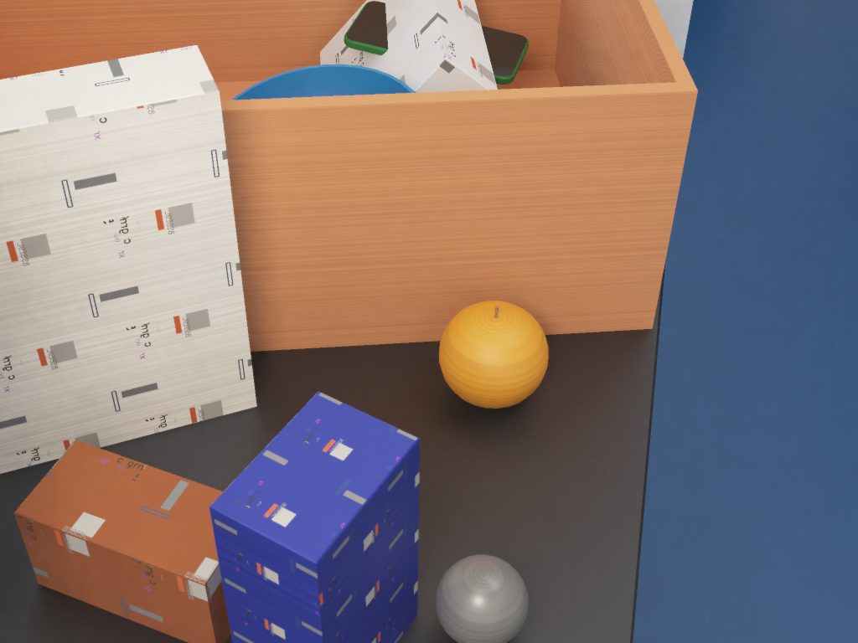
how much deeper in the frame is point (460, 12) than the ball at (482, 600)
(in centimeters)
34.7 centimeters

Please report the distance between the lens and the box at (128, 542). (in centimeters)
71.8 centimeters

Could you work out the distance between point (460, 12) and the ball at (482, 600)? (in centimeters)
55.6 centimeters

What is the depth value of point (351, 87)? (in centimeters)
100.8 centimeters

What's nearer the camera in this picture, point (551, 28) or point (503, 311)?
point (503, 311)

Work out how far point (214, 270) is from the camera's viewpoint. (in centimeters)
80.3 centimeters

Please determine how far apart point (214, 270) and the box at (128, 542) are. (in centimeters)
18.8 centimeters

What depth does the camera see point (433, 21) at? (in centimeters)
102.0 centimeters

